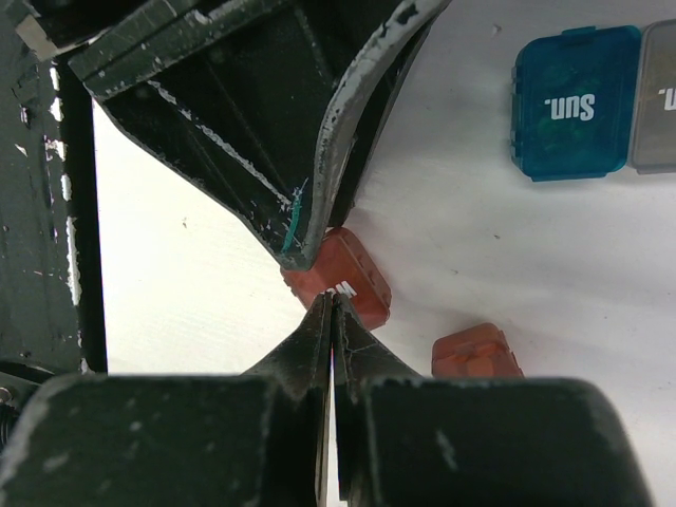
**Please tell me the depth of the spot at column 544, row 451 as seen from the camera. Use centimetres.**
3.1 centimetres

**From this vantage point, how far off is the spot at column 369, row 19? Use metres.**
0.066 metres

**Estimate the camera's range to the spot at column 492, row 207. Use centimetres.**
15.1 centimetres

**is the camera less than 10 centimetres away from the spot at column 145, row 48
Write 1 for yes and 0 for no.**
1

